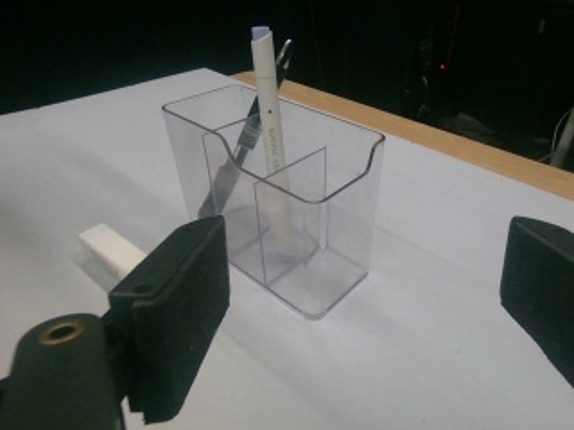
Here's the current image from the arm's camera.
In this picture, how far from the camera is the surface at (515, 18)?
145.9 cm
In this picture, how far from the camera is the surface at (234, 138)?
26.0 cm
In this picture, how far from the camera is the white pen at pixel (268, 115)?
23.8 cm
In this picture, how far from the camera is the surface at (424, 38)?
174.9 cm
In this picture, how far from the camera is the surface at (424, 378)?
19.9 cm
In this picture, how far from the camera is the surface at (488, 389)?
19.1 cm
